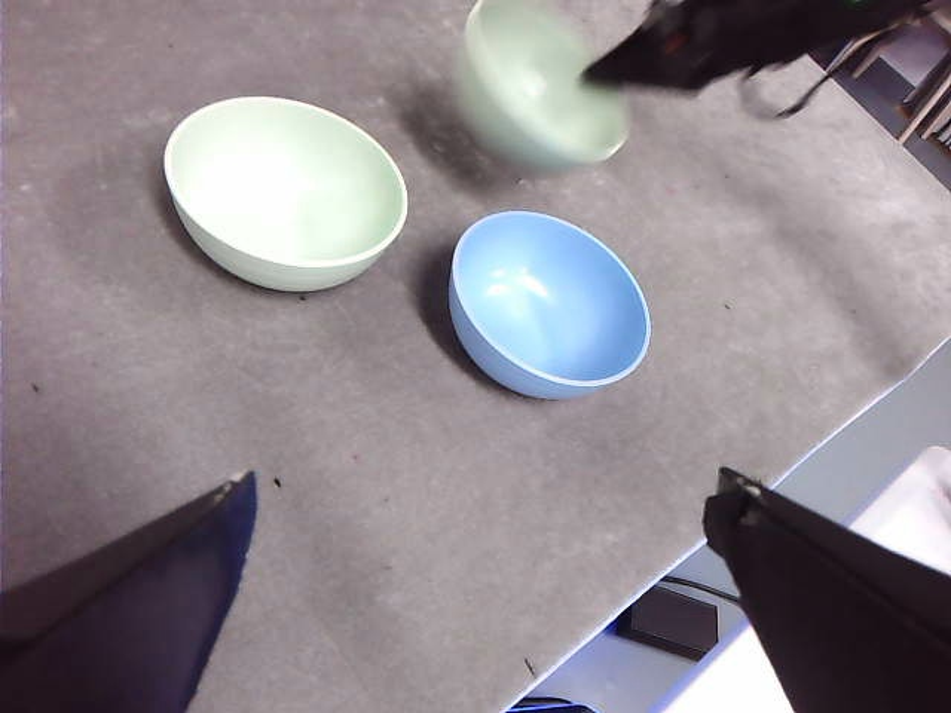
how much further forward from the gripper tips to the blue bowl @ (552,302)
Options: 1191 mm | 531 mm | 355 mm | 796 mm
355 mm
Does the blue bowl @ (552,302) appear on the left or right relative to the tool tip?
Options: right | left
right
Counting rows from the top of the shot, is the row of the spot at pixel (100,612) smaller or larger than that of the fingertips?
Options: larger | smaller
larger
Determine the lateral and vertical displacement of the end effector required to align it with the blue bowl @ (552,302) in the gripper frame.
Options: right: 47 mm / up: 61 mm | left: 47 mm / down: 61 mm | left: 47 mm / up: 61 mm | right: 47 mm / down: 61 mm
right: 47 mm / down: 61 mm
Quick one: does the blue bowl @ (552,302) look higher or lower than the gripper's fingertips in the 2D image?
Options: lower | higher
higher
